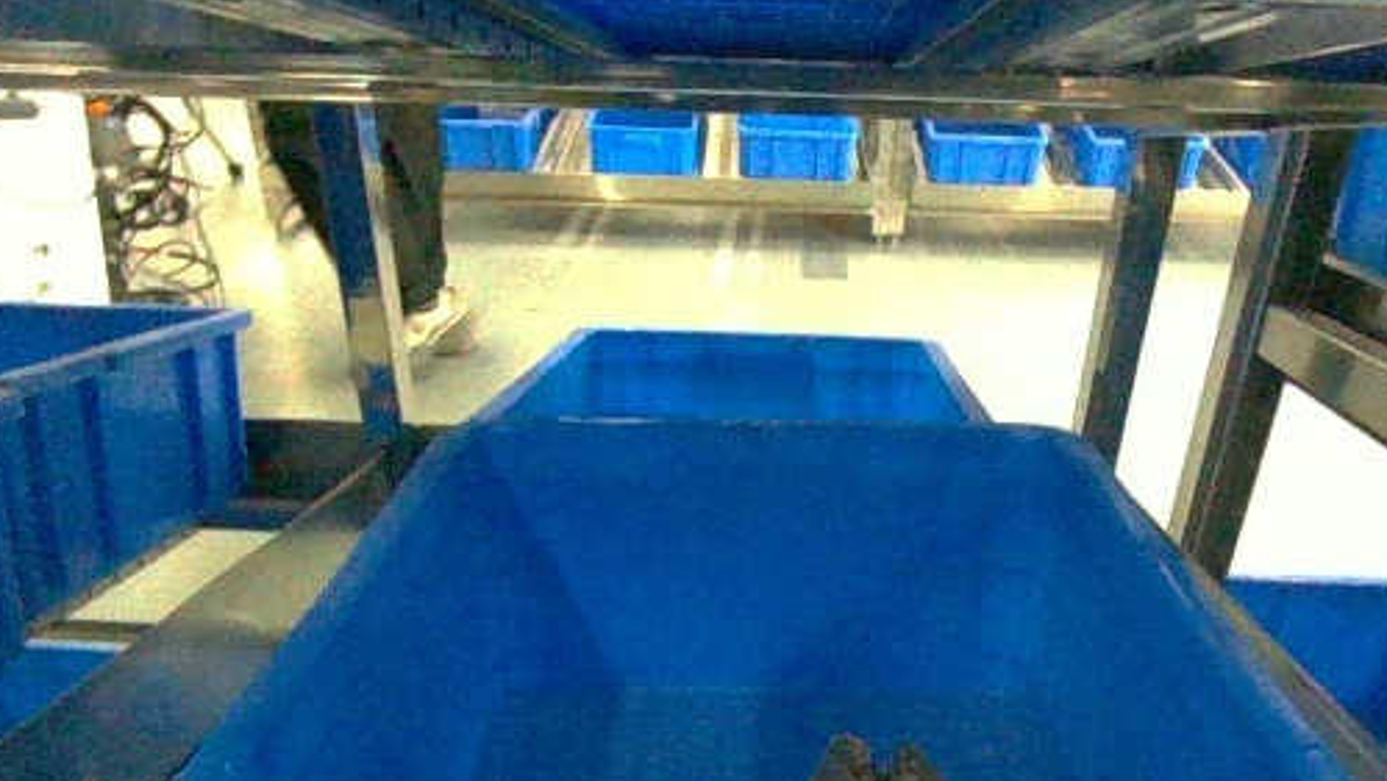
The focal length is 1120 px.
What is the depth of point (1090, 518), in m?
0.53
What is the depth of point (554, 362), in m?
0.87
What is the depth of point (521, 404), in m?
0.75
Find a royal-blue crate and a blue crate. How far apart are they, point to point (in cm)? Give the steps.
Royal-blue crate: at (129, 440), depth ≈ 86.2 cm
Blue crate: at (676, 376), depth ≈ 101.4 cm
Offset across the image ≈ 41.8 cm
Depth offset = 101.4 − 86.2 = 15.2 cm
Total distance = √(offset across the image² + depth offset²) = √(41.8² + 15.2²) = 44.5 cm
